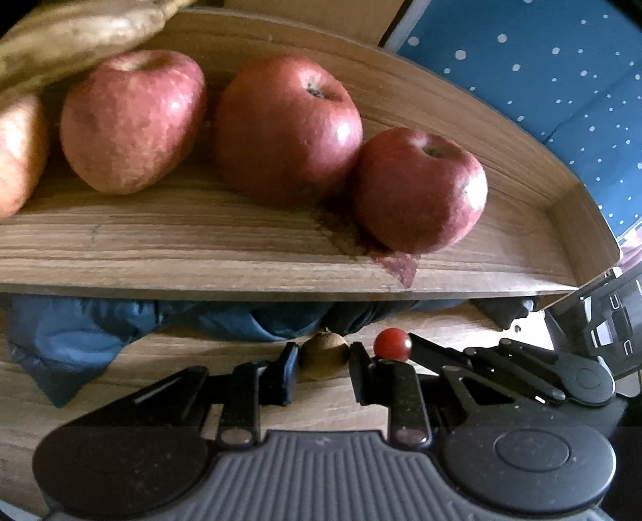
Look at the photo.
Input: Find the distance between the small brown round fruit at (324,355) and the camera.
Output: 5.5 inches.
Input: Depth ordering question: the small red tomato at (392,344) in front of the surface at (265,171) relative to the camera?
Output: No.
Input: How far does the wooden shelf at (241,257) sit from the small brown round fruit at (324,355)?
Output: 2.4 inches.
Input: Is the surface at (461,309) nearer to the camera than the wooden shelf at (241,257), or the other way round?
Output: The wooden shelf at (241,257).
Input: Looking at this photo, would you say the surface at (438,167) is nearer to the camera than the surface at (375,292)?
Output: Yes.
